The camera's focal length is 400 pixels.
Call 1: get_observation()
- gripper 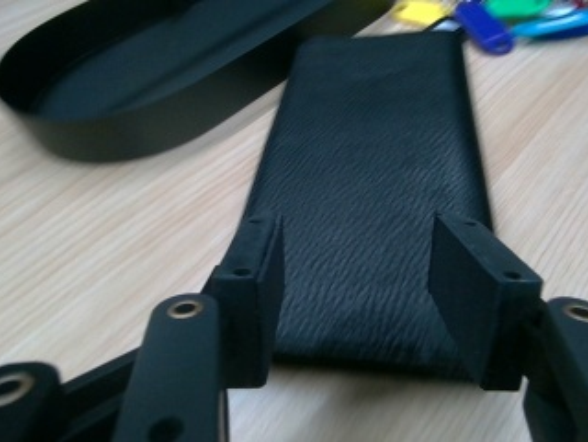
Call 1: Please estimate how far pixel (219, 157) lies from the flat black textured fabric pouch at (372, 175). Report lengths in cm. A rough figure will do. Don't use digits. Nine centimetres
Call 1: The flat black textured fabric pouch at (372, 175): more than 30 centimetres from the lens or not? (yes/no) No
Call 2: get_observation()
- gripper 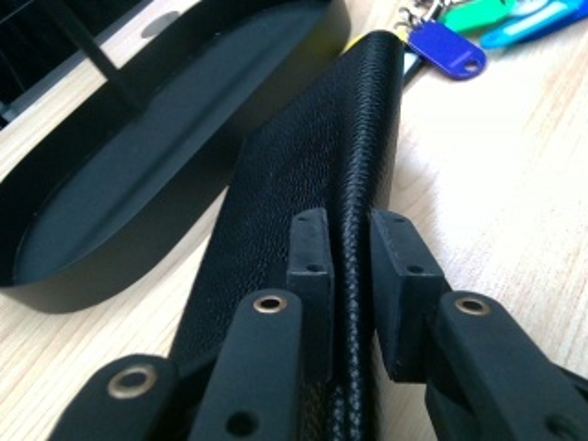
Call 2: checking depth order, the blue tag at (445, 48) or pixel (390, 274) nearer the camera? Pixel (390, 274)
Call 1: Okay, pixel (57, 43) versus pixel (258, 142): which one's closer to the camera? Pixel (258, 142)
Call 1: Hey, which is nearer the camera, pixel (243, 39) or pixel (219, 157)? Pixel (219, 157)
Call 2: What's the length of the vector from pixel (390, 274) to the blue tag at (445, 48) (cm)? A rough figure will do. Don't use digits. Seventeen centimetres
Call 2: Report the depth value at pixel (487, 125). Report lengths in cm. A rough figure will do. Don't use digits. Eighteen centimetres
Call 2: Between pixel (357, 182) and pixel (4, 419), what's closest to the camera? Pixel (357, 182)
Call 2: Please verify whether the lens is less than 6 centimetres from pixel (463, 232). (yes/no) No
